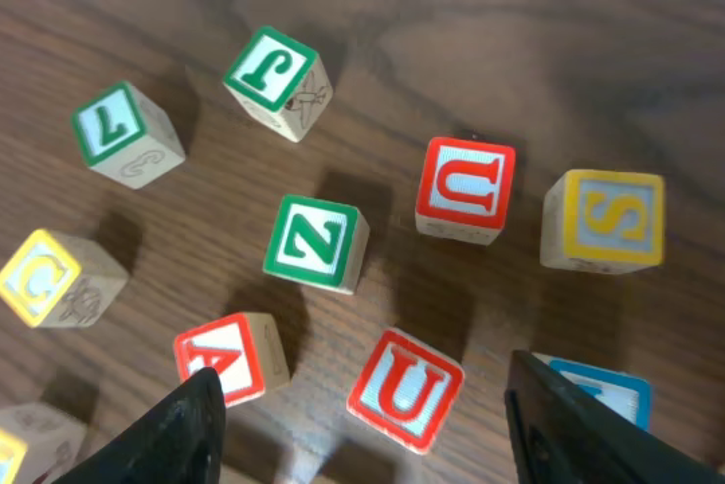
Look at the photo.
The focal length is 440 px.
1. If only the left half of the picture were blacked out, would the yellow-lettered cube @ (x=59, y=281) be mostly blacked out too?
Yes.
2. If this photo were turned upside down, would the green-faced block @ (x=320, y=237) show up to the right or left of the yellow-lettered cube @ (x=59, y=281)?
Left.
